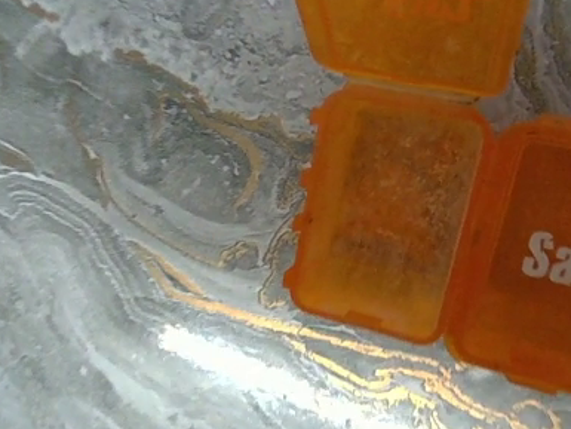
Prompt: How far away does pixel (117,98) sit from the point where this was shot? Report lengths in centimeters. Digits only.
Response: 13.2

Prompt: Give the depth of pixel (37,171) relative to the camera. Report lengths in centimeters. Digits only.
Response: 14.3

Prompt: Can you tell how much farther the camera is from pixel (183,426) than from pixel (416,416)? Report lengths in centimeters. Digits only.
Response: 2.1

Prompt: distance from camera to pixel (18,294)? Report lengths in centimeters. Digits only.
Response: 15.2

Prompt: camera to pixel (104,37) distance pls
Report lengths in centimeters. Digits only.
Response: 13.1

